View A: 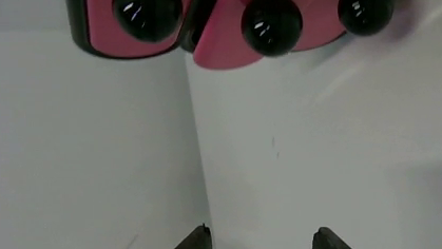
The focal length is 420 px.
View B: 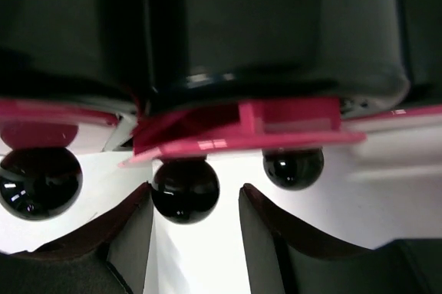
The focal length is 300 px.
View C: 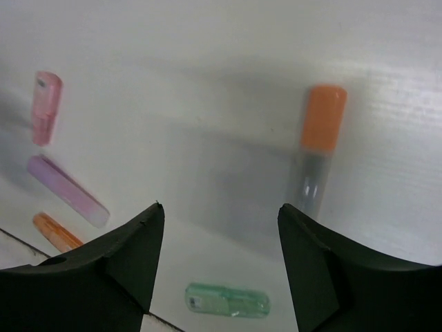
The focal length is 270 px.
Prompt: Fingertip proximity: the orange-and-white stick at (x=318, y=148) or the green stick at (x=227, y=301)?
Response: the orange-and-white stick

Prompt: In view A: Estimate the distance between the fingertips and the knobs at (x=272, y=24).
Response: 10cm

